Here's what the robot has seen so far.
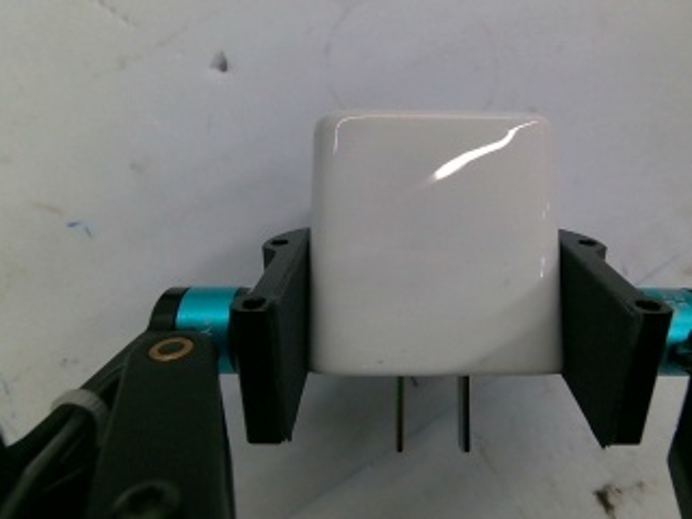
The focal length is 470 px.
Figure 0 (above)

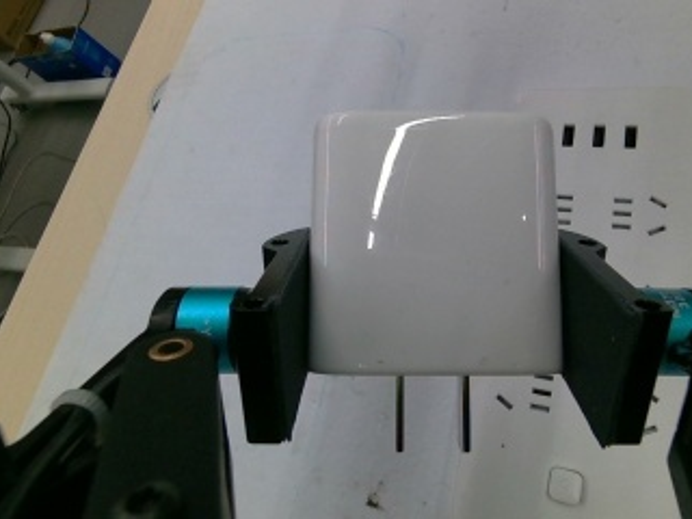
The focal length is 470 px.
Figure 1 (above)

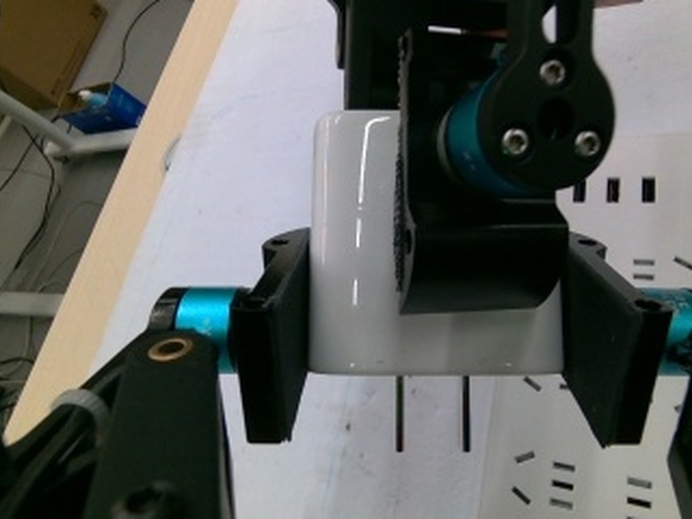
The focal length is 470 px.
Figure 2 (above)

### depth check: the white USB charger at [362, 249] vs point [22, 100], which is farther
Point [22, 100] lies farther out.

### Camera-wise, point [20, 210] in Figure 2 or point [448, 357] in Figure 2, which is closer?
Point [448, 357] in Figure 2.

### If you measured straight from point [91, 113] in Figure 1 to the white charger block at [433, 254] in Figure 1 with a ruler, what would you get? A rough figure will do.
approx 1827 mm

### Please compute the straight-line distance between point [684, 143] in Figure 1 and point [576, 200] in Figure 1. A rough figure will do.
It comes to 54 mm.

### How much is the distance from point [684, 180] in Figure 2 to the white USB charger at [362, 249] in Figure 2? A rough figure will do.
Close to 172 mm.

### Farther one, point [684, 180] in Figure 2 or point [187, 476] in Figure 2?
I'd go with point [684, 180] in Figure 2.

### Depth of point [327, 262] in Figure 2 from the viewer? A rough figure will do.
That's 95 mm.

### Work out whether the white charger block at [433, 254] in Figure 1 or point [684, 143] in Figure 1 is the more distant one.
Point [684, 143] in Figure 1, I'd say.

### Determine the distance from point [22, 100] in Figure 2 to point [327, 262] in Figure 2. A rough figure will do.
Close to 2377 mm.

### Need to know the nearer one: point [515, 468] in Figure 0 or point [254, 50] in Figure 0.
Point [515, 468] in Figure 0 is in front.

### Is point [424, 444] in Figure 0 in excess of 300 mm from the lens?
no

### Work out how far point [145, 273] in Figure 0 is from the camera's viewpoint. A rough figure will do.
Around 127 mm.

